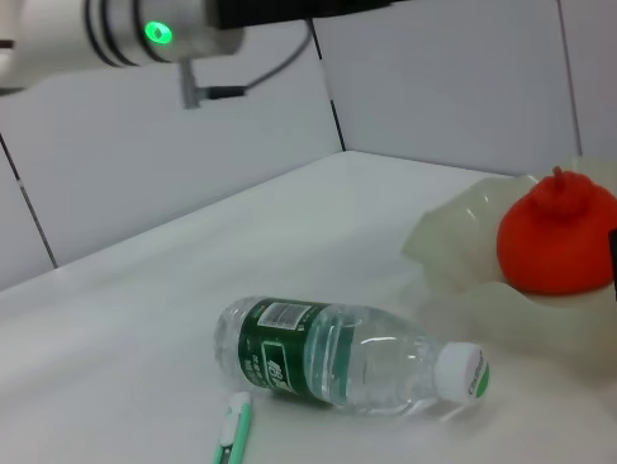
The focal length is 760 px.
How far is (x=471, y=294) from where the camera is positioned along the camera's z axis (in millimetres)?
473

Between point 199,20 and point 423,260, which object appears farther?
point 423,260

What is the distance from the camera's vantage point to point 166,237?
2.960 feet

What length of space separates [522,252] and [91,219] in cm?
57.3

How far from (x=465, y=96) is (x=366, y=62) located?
0.173 m

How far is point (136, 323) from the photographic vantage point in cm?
68.4

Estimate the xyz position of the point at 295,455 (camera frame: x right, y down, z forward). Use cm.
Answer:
(-0.7, 12.8, 43.7)

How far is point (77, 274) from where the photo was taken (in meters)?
0.860

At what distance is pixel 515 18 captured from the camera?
0.700m

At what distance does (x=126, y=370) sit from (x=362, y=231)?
10.61 inches

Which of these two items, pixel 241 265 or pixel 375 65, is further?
pixel 375 65

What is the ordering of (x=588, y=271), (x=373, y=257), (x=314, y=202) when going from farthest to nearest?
(x=314, y=202), (x=373, y=257), (x=588, y=271)

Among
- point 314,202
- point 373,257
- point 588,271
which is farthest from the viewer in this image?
point 314,202

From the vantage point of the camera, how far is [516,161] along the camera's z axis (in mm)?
770

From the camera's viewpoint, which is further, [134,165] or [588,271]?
[134,165]

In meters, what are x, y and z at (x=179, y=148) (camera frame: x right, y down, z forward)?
(-0.162, -0.104, 0.960)

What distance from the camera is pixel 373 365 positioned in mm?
436

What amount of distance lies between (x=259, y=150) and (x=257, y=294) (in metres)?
0.373

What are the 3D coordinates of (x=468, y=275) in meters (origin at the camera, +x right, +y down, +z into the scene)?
(0.115, 0.032, 0.557)

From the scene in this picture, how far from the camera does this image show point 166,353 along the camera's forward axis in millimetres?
612

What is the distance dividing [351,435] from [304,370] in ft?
0.149

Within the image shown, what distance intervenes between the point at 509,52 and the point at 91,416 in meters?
0.485

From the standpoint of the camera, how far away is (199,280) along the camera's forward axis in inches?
29.17
